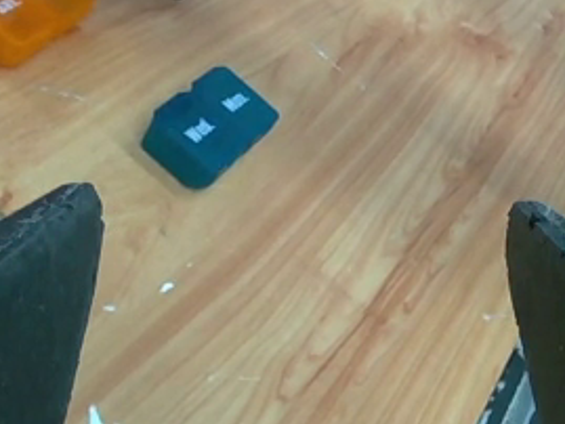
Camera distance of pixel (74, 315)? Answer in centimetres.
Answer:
13.9 cm.
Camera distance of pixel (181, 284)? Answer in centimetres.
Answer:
34.1 cm.
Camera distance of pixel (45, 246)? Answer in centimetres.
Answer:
12.2 cm.
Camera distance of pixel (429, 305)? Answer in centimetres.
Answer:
39.7 cm.
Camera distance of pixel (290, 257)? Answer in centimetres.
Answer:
37.5 cm.
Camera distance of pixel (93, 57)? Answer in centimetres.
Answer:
38.8 cm.
